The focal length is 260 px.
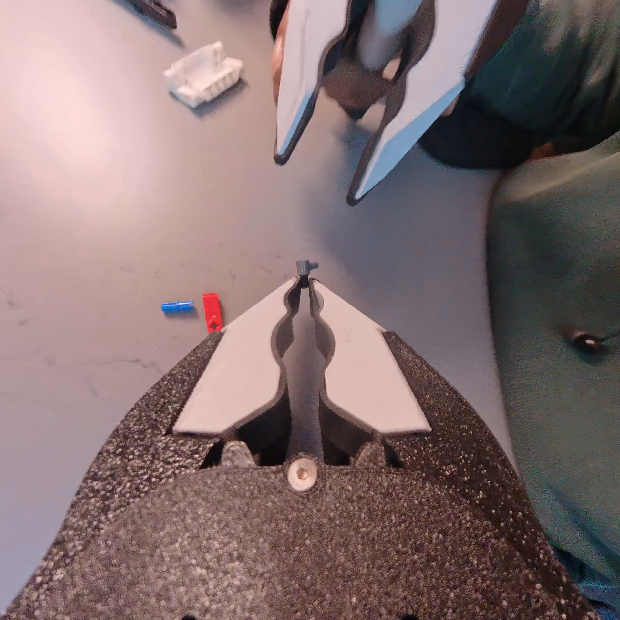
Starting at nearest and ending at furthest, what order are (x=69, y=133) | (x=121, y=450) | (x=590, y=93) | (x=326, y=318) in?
1. (x=121, y=450)
2. (x=326, y=318)
3. (x=69, y=133)
4. (x=590, y=93)

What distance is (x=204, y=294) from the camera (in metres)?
0.14

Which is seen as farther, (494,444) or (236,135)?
(236,135)

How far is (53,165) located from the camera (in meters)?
0.14

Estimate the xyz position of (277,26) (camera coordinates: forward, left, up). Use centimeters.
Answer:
(13.1, 1.6, 14.3)

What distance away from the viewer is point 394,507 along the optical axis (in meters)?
0.05

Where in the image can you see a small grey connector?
(304, 266)

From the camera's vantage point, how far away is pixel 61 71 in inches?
6.09

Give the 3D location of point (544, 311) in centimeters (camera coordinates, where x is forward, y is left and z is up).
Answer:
(19.7, -17.8, -0.1)

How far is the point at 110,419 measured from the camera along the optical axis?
121 mm

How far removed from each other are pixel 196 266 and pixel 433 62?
0.14 metres

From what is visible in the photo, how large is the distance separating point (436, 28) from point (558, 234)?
185 millimetres

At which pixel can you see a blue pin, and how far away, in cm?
(177, 306), 13.9 cm

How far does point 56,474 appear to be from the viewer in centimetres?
11.0

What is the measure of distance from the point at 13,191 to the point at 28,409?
10.8 centimetres

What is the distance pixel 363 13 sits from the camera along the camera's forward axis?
13.6cm

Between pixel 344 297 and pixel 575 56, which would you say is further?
pixel 575 56

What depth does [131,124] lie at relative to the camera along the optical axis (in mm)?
161

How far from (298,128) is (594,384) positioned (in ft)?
0.76
